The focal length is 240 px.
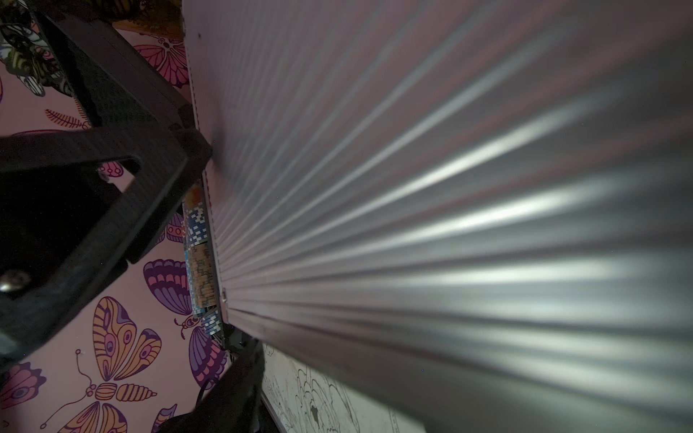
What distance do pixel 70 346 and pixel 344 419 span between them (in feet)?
2.092

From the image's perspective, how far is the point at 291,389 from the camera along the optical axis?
26.1 cm

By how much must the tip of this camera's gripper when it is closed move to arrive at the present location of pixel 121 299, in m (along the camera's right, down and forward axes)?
(-0.483, 0.128, 0.440)

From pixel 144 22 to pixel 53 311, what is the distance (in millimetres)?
489

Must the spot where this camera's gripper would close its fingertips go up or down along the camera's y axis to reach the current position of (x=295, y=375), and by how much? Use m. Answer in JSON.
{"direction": "down", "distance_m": 0.104}

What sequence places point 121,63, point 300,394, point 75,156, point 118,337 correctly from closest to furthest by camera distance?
1. point 75,156
2. point 300,394
3. point 121,63
4. point 118,337

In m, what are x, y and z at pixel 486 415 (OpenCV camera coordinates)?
(0.019, 0.024, 0.031)

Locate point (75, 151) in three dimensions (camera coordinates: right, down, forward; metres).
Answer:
(-0.088, -0.019, 0.080)

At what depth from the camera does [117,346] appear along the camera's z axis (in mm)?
525

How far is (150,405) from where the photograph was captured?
1.808 feet

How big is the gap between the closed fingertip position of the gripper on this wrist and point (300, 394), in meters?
0.191

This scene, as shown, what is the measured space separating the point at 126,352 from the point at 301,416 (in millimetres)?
528

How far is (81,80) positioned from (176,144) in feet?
1.435

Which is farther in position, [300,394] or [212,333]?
[212,333]

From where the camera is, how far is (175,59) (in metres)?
0.628

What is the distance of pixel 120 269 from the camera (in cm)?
12.8

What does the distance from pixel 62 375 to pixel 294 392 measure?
0.562 m

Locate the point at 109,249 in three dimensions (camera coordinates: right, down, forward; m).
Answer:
(-0.084, 0.013, 0.088)

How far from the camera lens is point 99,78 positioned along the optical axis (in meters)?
0.341

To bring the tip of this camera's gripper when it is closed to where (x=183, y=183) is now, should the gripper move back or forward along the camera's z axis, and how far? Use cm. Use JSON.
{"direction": "forward", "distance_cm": 3.4}

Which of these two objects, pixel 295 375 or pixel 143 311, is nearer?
pixel 295 375

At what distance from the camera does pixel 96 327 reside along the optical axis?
0.510m

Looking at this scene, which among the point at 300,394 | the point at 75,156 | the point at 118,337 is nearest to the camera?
the point at 75,156

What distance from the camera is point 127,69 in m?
0.277

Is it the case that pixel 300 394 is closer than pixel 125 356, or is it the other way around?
pixel 300 394

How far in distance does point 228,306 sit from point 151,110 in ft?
0.864

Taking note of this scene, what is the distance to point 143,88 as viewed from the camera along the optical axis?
280mm
